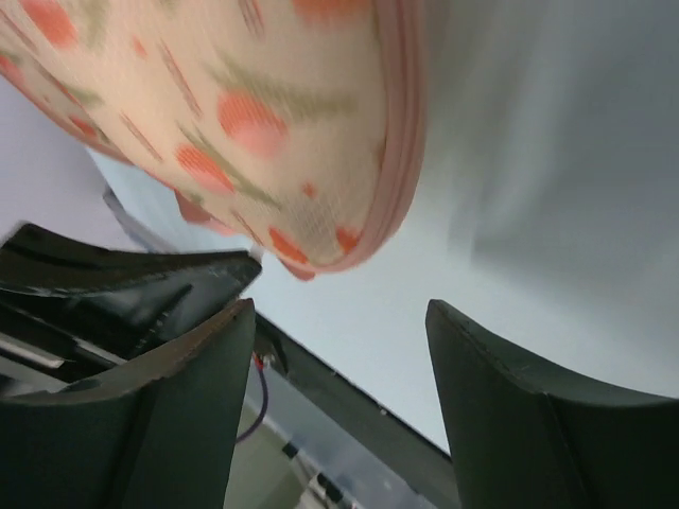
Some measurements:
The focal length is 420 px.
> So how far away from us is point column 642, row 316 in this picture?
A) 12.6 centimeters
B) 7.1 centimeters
A)
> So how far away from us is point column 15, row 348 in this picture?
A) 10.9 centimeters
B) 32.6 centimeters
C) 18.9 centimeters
C)
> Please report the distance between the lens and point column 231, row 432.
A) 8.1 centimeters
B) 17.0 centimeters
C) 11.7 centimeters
C)
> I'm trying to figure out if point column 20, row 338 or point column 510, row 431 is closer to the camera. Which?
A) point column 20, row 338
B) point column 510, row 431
B)
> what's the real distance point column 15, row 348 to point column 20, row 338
0.5 centimeters
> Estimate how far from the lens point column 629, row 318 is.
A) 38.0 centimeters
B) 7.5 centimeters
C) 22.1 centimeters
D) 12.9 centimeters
D)
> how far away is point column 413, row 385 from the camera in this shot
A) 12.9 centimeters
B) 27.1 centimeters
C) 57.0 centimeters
B)
